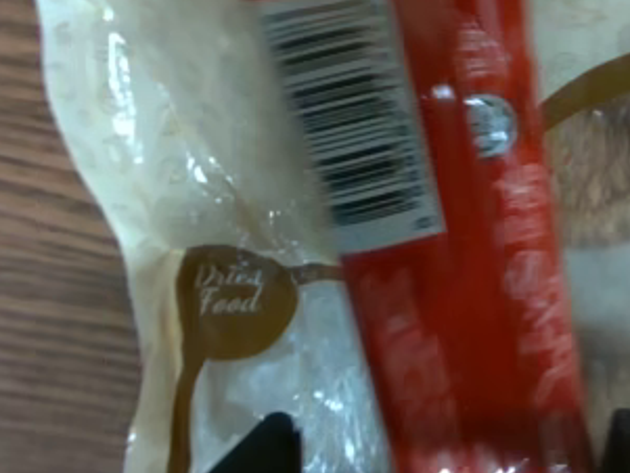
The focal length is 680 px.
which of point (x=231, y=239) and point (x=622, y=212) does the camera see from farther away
point (x=231, y=239)
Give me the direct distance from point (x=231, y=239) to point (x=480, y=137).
~50 mm
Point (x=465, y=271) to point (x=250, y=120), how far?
~43 mm
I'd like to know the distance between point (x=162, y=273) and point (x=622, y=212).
~82 mm
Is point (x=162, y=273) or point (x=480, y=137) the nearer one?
point (x=480, y=137)
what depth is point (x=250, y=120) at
~112 mm
